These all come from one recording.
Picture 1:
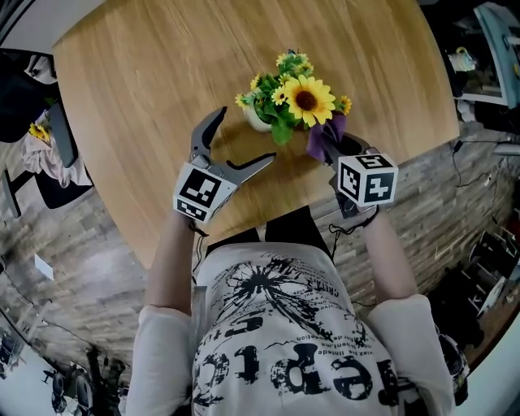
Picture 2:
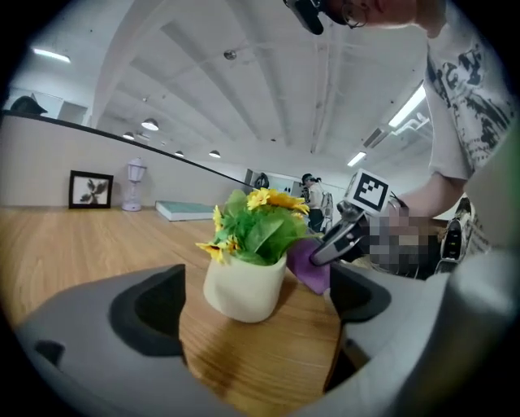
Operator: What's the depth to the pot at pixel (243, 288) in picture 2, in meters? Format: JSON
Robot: {"result_m": 0.12}
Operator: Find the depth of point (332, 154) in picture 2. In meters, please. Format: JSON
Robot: {"result_m": 4.60}
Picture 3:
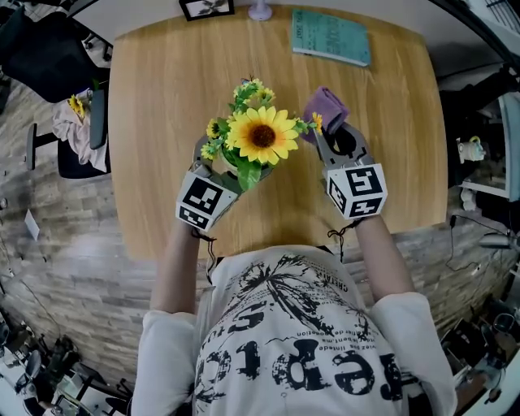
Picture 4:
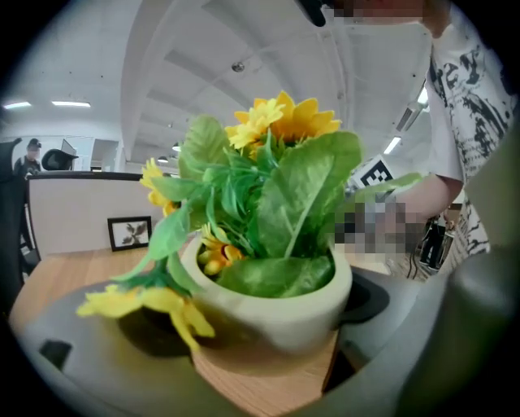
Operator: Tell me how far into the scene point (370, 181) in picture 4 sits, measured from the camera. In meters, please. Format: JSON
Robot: {"result_m": 0.13}
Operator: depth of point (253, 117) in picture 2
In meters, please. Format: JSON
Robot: {"result_m": 3.76}
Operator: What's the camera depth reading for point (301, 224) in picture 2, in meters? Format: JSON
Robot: {"result_m": 0.16}
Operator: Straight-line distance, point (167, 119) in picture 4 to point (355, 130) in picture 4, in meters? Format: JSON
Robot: {"result_m": 6.07}
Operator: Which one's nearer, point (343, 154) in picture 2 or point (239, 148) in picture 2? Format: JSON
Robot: {"result": "point (343, 154) in picture 2"}
